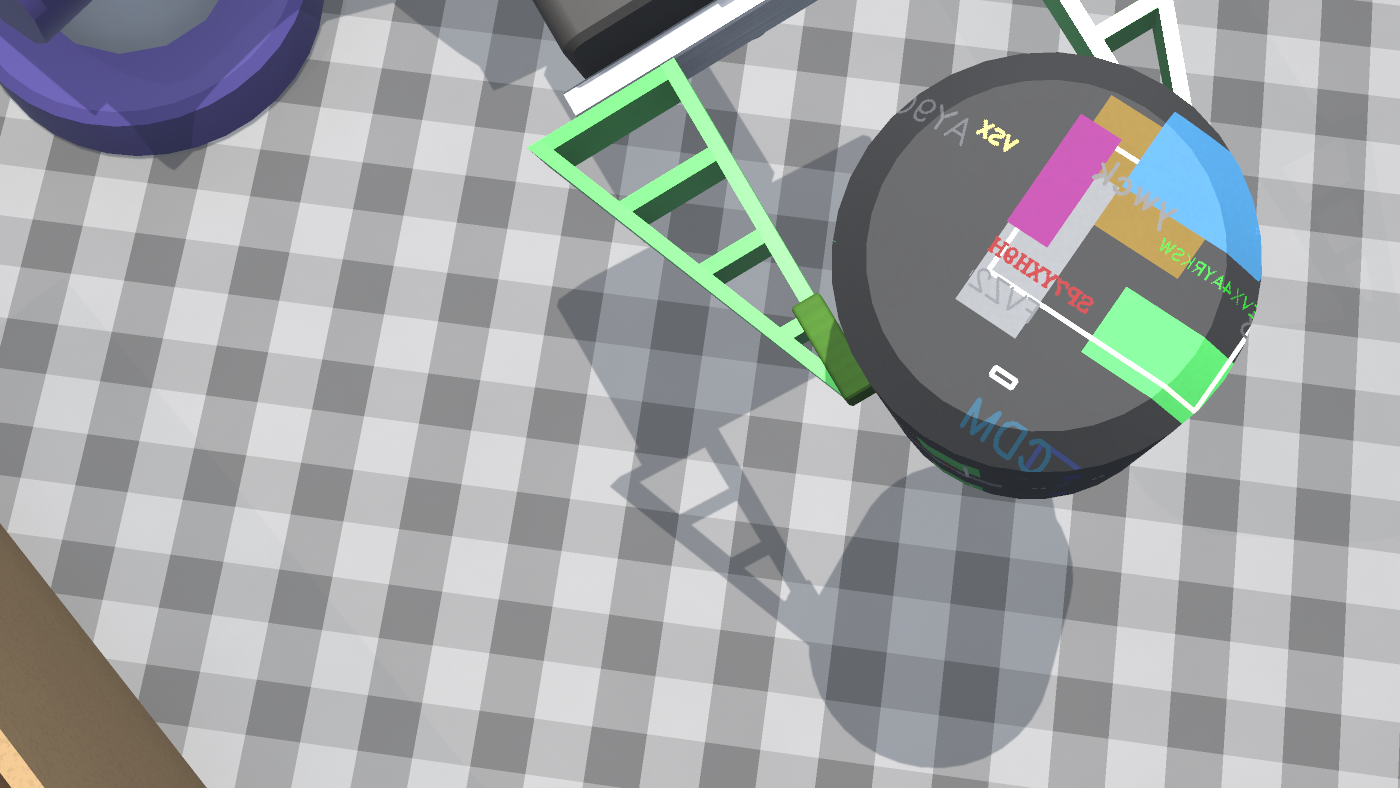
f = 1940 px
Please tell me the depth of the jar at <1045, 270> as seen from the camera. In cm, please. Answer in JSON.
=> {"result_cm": 30.3}
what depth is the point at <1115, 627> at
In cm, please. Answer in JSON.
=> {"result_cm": 69.5}
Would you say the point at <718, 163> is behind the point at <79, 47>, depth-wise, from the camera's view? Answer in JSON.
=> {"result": false}
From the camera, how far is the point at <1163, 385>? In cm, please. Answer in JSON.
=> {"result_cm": 29.8}
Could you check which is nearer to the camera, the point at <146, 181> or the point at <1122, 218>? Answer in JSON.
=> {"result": "point at <1122, 218>"}
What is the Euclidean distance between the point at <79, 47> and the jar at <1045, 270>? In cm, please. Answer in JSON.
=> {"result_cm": 52.2}
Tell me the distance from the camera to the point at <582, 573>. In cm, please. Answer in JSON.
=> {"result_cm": 70.2}
